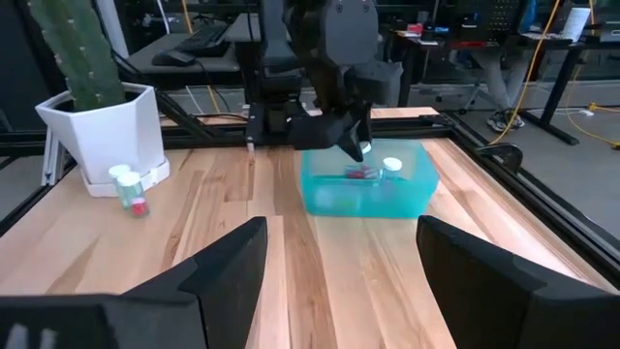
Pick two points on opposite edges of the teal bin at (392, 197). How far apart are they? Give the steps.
Physical size: about 17.6 cm
Edges: (301, 178), (438, 178)
Size in pixels = 438 - 301 = 137 px
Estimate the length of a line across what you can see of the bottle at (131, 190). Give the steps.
Physical size: about 6.1 cm
Edges: (127, 173), (138, 216)
Size in pixels = sqrt((138 - 127)^2 + (216 - 173)^2) = 44 px
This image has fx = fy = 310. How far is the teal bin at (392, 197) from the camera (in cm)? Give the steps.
Distance = focal length * physical size / size in pixels = 310 * 17.6 / 137 = 39.8 cm
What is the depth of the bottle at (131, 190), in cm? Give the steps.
Distance = focal length * physical size / size in pixels = 310 * 6.1 / 44 = 43.0 cm
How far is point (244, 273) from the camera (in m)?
0.081
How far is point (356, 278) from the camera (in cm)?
34.3
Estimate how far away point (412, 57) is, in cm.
245.0
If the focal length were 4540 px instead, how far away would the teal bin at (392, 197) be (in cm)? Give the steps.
Distance = focal length * physical size / size in pixels = 4540 * 17.6 / 137 = 583.2 cm
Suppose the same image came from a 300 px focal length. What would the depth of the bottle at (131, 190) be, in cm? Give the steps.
Distance = focal length * physical size / size in pixels = 300 * 6.1 / 44 = 41.6 cm
